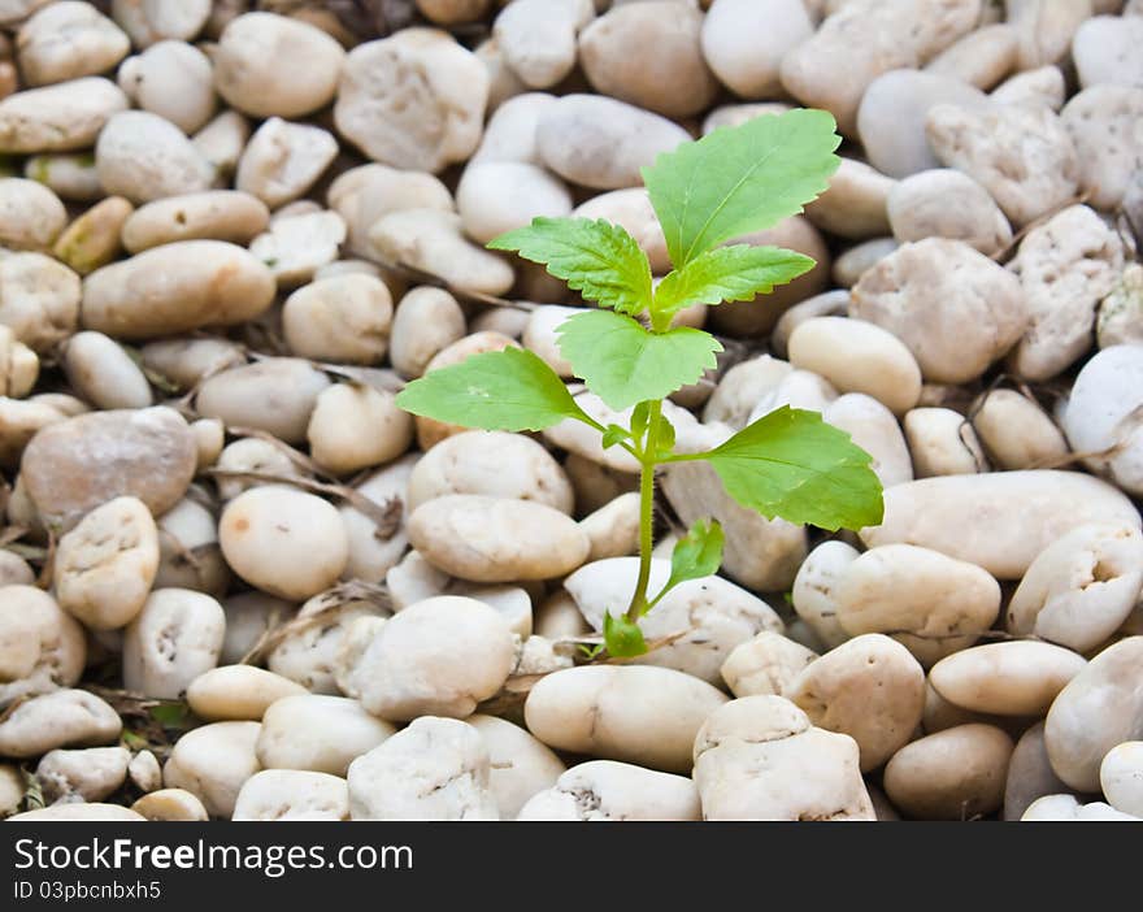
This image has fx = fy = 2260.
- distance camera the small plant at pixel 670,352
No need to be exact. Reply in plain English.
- Roughly 48 cm from the viewpoint.
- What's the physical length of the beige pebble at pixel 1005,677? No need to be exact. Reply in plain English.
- 3 cm, roughly.
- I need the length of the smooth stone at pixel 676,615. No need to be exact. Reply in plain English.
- I'd say 5 cm.
